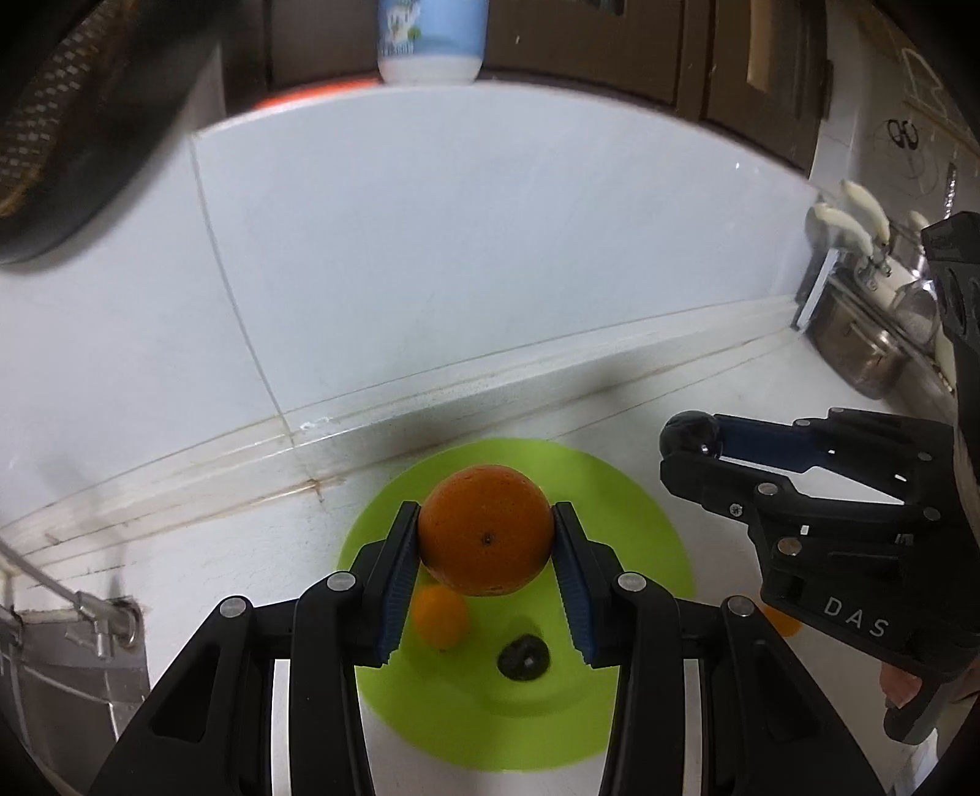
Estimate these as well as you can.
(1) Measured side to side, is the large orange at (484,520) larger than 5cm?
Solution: no
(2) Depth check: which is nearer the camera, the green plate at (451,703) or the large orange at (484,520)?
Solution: large orange
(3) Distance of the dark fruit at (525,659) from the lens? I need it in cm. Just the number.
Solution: 16.3
